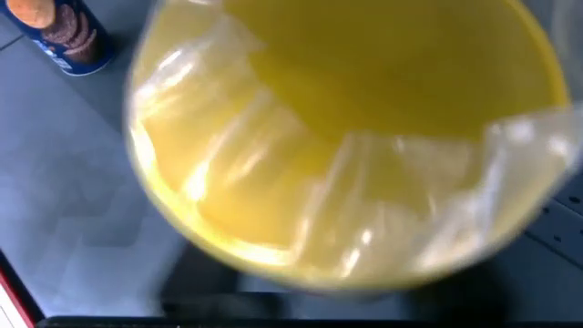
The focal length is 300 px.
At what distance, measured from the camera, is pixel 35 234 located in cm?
25.5

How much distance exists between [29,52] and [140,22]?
0.453 ft

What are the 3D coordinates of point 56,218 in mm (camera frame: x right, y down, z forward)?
(-207, 46, 261)

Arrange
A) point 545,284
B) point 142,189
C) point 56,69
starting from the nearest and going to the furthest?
point 545,284
point 142,189
point 56,69

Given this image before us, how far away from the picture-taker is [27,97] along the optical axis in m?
0.328

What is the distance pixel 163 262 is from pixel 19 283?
0.379 ft

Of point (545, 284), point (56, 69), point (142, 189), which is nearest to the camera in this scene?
point (545, 284)

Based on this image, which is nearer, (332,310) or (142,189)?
(332,310)

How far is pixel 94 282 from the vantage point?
0.234 meters

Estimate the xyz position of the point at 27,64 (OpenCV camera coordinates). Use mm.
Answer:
(-314, -120, 353)

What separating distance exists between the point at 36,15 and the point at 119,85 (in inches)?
3.34

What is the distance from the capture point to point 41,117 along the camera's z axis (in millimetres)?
314

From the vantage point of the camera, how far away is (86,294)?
0.231 metres

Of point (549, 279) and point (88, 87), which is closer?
point (549, 279)

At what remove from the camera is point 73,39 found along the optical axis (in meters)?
0.295

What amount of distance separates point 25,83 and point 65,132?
0.324 feet

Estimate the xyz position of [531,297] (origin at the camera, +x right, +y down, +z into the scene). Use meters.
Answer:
(0.168, 0.093, 0.214)

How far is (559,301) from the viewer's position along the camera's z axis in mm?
211

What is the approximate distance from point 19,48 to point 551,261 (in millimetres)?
584

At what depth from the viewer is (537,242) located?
227 mm

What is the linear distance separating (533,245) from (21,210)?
1.392 ft

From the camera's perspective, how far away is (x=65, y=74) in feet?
1.116

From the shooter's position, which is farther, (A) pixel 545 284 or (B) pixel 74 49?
(B) pixel 74 49
